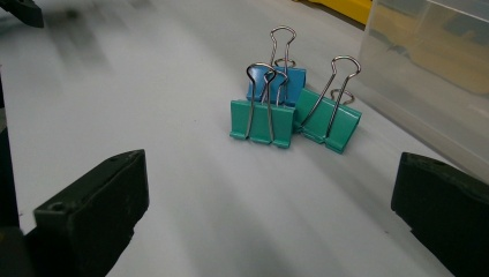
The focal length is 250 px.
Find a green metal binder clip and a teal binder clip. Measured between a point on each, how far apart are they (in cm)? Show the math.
Green metal binder clip: at (320, 110), depth ≈ 16.5 cm
Teal binder clip: at (262, 121), depth ≈ 16.5 cm
Gap in the image plane ≈ 3.9 cm
Depth gap = 16.5 - 16.5 = 0.0 cm
Total distance = sqrt(gap in the image plane^2 + depth gap^2) = sqrt(3.9^2 + 0.0^2) = 3.9 cm
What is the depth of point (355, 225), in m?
0.138
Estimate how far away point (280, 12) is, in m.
0.265
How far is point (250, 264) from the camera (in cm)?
13.3
